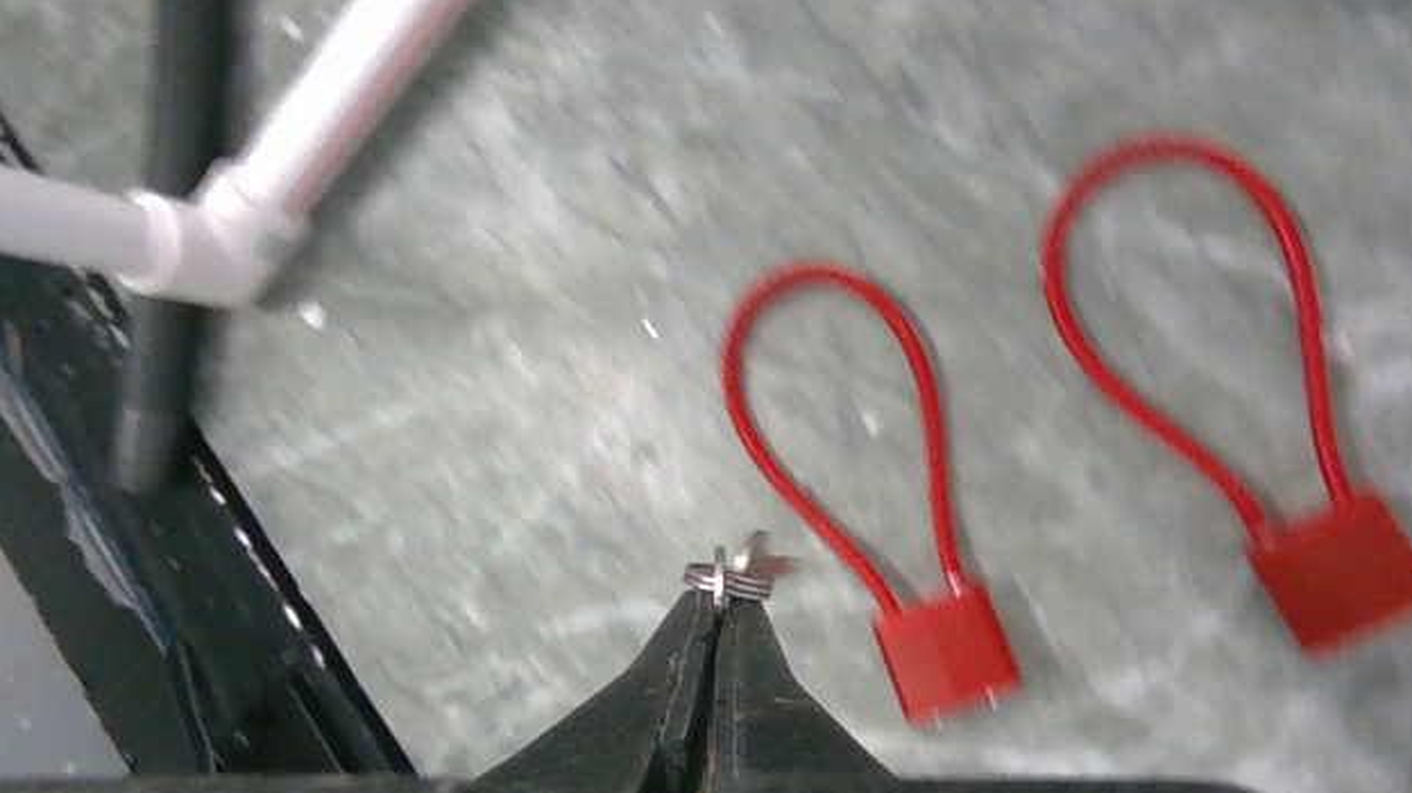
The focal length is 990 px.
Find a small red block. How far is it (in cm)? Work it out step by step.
Location: (1342, 569)
Endpoints: (1317, 515), (1369, 628)
Span in pixels = √((1369 − 1317)² + (628 − 515)²) = 124 px
Physical span ≈ 2.9 cm
Depth = focal length × physical span / span in pixels = 990 × 2.9 / 124 = 23.2 cm
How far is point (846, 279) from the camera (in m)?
0.291
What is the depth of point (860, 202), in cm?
29.2
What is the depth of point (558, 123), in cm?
32.6
